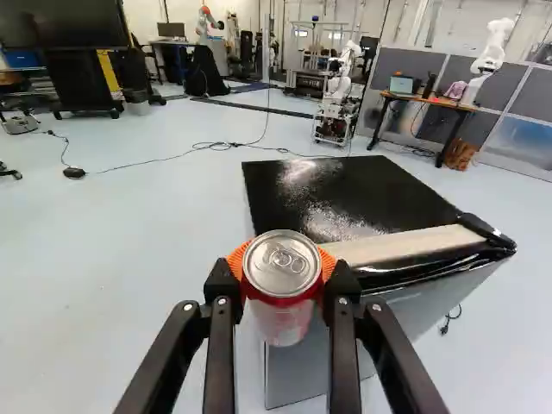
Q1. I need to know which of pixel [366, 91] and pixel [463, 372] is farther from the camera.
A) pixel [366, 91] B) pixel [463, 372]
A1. A)

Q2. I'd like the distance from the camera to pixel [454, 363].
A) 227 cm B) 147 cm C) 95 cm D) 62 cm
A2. C)

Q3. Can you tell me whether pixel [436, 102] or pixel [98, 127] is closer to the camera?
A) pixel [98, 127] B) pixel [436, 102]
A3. B)

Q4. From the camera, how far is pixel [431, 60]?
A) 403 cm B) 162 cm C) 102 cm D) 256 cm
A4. D)

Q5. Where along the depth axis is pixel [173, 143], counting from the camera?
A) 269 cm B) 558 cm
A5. A)

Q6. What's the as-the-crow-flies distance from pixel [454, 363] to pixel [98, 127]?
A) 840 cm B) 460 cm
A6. B)

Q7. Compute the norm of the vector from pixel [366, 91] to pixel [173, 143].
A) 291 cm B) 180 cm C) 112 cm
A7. A)

